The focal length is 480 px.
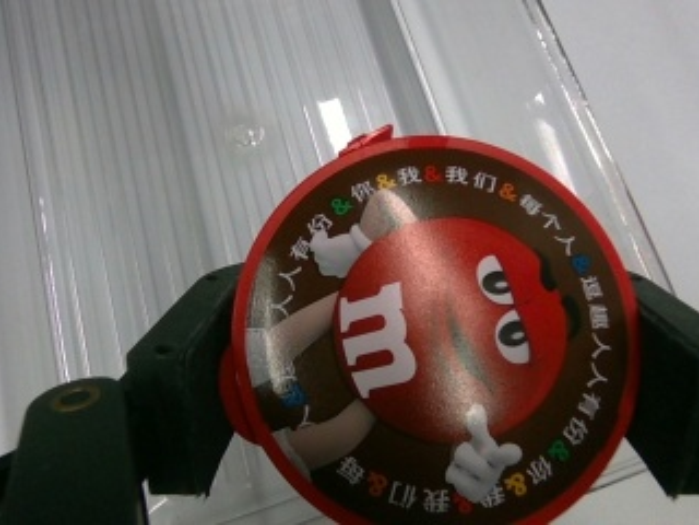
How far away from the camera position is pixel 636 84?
19.6 centimetres

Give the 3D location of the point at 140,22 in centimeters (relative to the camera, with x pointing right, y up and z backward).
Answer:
(-8.3, 9.5, -19.2)

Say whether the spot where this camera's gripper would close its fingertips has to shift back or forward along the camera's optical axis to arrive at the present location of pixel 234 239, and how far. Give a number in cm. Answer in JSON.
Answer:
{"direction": "forward", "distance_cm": 5.8}

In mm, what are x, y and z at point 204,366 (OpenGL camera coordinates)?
(-22, -16, -74)

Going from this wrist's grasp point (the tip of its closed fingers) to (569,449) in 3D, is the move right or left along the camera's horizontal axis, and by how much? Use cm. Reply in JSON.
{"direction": "right", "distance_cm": 1.9}

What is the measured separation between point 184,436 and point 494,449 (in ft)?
0.153

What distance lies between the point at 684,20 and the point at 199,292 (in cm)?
24.5

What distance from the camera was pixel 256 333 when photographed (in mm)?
77

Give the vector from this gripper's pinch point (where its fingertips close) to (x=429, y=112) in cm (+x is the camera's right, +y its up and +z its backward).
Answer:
(1.7, 6.8, -7.6)

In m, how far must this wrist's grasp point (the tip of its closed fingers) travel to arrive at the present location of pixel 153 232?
0.103

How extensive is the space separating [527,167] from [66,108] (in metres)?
0.173

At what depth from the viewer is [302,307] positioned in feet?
0.255

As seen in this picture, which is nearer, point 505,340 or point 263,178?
point 505,340

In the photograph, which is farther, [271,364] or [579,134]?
[579,134]

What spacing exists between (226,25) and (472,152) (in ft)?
0.504

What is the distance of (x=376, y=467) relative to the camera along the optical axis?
73mm

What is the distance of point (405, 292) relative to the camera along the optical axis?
7.7 centimetres

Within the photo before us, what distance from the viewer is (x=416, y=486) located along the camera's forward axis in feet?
0.237

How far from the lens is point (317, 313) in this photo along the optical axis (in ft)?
0.255

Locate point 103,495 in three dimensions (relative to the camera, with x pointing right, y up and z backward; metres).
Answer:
(-0.025, -0.024, -0.049)

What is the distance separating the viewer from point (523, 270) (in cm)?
7.8

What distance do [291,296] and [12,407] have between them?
0.129 meters

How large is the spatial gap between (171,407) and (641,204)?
0.186m

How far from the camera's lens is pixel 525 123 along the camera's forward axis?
0.188 m
